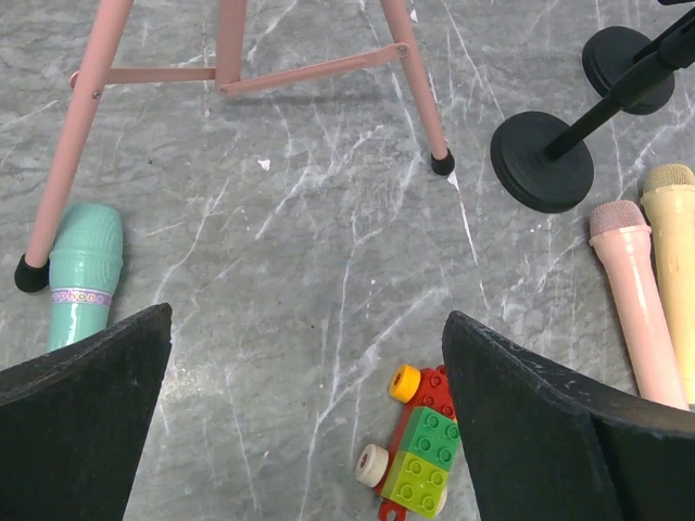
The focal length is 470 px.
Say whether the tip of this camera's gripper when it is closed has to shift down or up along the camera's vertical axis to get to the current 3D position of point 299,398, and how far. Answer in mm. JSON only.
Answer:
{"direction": "down", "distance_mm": 84}

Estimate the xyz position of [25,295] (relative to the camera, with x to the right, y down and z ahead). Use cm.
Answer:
(-22.7, 2.5, 31.6)

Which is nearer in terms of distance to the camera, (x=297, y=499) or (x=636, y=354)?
(x=297, y=499)

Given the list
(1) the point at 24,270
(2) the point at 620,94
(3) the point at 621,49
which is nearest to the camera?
(1) the point at 24,270

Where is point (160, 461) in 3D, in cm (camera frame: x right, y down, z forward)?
(-12.6, 13.6, 30.7)

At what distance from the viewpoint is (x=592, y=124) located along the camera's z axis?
416 millimetres

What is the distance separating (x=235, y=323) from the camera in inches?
13.81

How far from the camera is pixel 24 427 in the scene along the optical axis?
74 millimetres

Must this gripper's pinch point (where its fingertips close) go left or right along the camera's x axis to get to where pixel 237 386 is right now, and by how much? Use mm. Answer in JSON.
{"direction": "left", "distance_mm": 67}

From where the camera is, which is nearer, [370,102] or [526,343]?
[526,343]

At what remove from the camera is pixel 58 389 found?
8.4 cm

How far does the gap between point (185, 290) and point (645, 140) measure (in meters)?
0.523

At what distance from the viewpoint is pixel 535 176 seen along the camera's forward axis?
45.9 centimetres

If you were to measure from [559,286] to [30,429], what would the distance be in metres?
0.446

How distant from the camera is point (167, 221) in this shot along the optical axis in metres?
0.361

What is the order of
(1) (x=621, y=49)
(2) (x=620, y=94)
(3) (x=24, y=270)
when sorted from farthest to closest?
1. (1) (x=621, y=49)
2. (2) (x=620, y=94)
3. (3) (x=24, y=270)

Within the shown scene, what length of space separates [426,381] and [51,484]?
0.292 metres

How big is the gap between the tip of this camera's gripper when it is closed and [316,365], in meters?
0.218

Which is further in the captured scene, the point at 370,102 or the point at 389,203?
the point at 370,102

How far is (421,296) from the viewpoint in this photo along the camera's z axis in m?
0.401

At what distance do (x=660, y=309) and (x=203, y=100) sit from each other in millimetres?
442

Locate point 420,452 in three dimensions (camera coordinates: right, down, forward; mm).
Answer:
(48, 127, 311)

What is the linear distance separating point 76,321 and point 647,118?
61.9 centimetres

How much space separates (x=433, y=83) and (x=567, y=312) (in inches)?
10.21

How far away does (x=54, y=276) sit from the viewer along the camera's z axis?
0.961 ft

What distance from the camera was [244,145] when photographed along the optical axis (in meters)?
0.401

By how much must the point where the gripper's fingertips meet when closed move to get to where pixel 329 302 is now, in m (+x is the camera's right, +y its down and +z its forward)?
(-0.001, 0.015, 0.228)
